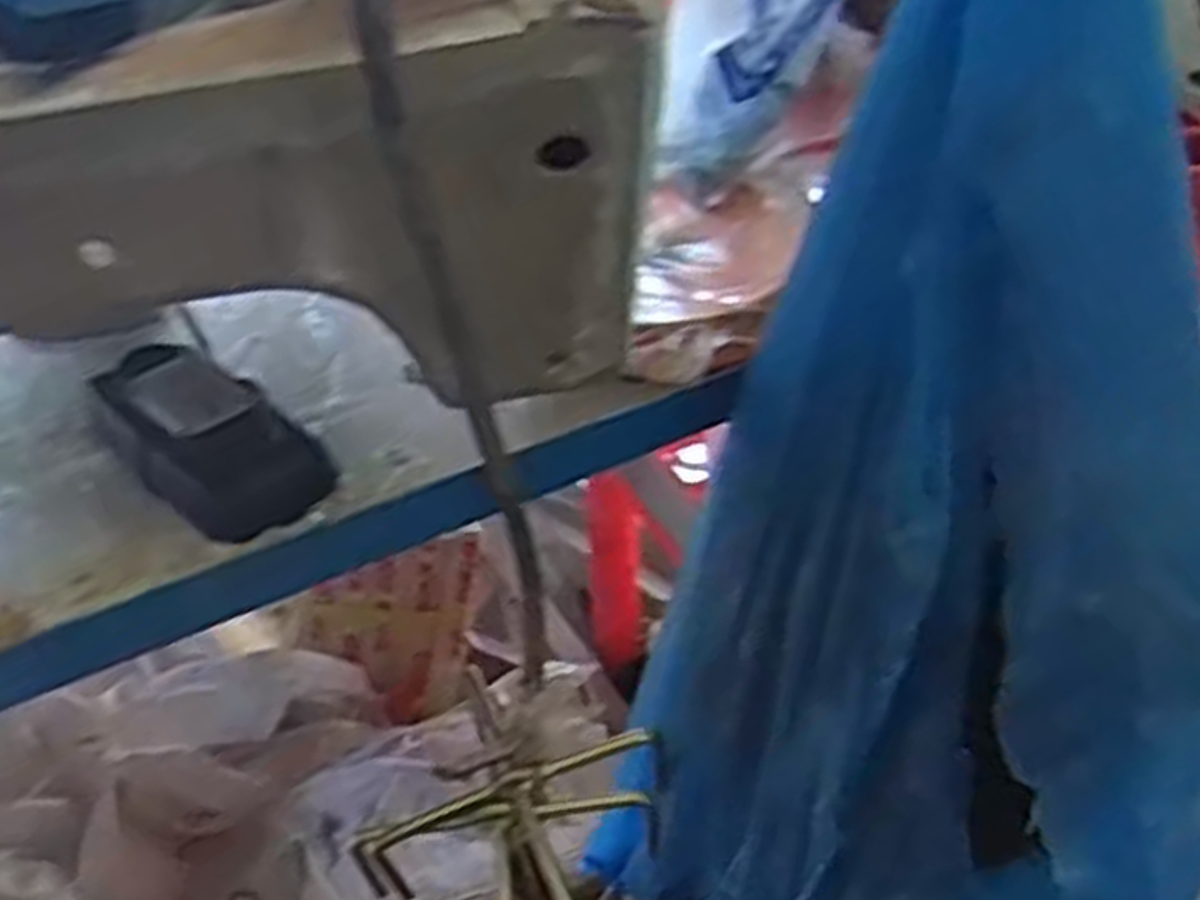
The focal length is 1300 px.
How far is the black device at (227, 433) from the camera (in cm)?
45.3
